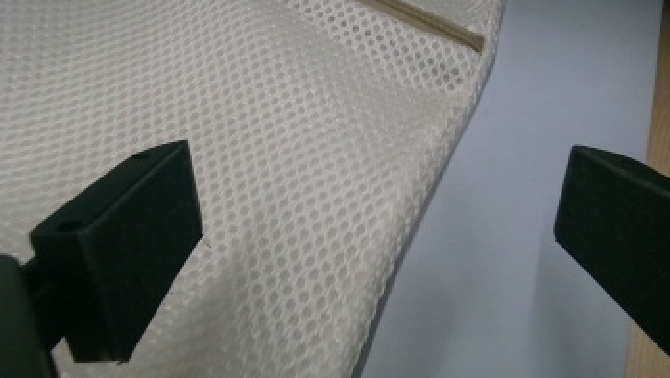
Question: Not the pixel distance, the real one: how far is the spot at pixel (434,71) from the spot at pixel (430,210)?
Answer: around 2.1 inches

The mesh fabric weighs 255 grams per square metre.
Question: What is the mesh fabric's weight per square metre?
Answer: 255 grams

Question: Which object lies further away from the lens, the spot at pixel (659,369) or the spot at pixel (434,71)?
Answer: the spot at pixel (434,71)

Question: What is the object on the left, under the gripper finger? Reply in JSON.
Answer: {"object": "mesh fabric"}

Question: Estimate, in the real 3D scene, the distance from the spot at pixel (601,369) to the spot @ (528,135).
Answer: around 3.1 inches

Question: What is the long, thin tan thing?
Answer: It is a narrow strip that looks like a zip or trim on the fabric.

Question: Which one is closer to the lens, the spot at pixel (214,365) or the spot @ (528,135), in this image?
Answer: the spot at pixel (214,365)

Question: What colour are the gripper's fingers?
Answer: The gripper's fingers are black.

